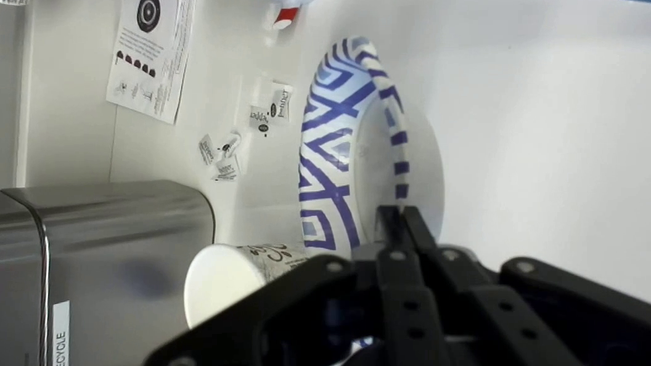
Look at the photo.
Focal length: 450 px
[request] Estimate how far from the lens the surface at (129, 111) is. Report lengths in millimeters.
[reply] 543 mm.
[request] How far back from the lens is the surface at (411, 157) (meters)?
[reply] 0.170 m.
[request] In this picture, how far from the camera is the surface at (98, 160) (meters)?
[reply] 0.559 m.
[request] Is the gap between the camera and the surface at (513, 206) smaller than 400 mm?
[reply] Yes.
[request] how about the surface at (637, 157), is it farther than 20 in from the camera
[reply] No.
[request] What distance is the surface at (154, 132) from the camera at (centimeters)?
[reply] 51.9 cm.
